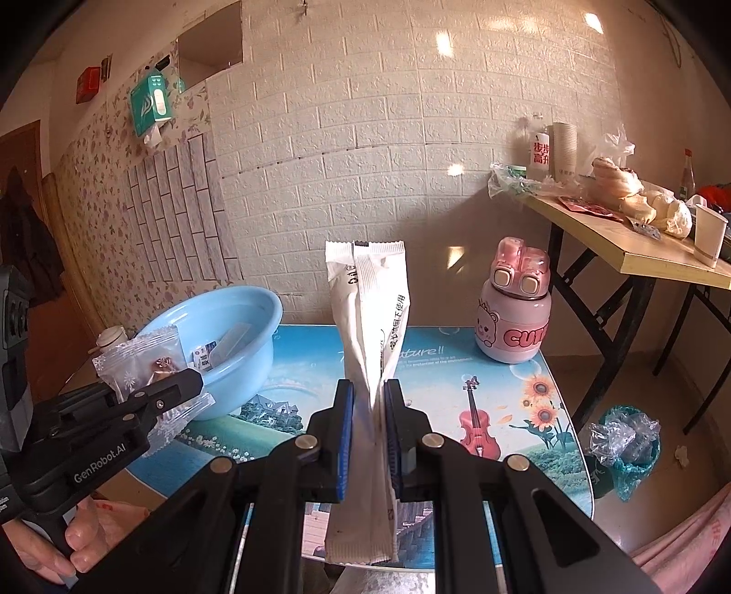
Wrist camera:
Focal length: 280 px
How far into the scene is point <282, 383>, counting from the camera? I need it in inches.
Answer: 14.5
Find the depth of point <418, 196>. I need it in inches.
Answer: 29.6
what is distance of point <428, 358> to the camera
I need it in inches.
Answer: 15.3
please estimate depth for point <170, 230>
I need it in inches.
Answer: 37.0
How far does point <178, 385> lie from the point of view of this shot? I need it in inches.
Answer: 5.6
Using depth, how far is point <178, 385> from point <190, 225>? I need it in inches.
Answer: 41.4
What's the depth to point <190, 225>? I need it in inches.
Answer: 36.2
For the log: distance between point <428, 358> and point <170, 230>? I need it in inches.
Answer: 45.4
